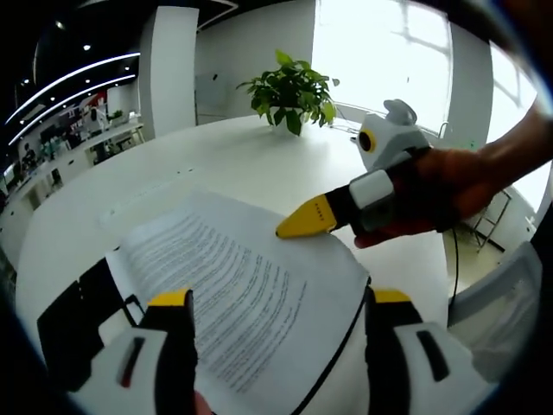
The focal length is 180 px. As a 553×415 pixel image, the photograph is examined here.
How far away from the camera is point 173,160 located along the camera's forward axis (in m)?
0.481

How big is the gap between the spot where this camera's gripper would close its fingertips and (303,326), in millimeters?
63

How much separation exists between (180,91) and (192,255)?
2.832 meters

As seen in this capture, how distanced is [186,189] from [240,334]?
306mm

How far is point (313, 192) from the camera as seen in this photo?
36.0 centimetres

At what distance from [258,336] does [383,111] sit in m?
2.353

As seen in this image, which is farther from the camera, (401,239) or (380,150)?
(401,239)

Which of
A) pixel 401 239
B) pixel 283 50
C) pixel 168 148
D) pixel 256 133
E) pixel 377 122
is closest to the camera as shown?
pixel 377 122

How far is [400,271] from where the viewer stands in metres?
0.205

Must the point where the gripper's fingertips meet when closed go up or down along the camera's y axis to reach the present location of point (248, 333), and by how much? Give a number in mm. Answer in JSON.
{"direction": "down", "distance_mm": 56}

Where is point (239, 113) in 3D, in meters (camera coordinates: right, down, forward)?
(-0.631, -1.513, 2.622)

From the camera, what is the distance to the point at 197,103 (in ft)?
9.402

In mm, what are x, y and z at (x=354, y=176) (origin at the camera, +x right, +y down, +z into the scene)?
(196, -80, 440)

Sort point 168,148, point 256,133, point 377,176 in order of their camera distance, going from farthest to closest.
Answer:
point 256,133, point 168,148, point 377,176

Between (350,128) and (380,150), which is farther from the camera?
(350,128)

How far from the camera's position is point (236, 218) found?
27.3cm

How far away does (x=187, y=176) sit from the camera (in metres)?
0.392

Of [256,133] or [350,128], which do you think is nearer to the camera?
[256,133]

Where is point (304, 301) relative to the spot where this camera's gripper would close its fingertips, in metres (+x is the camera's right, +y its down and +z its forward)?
(0.022, 0.036, 0.050)

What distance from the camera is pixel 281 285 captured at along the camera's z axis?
0.181m

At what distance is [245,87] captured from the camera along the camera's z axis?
7.668 feet

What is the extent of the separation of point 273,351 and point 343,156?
58.3 centimetres

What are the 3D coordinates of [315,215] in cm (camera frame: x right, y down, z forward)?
(2.8, 0.6, 13.7)

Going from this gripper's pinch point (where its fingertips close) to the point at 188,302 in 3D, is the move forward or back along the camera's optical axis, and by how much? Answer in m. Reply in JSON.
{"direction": "back", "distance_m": 0.033}

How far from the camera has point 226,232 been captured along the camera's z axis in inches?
9.76

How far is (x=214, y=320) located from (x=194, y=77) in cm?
390.3

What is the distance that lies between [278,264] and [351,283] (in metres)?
0.086
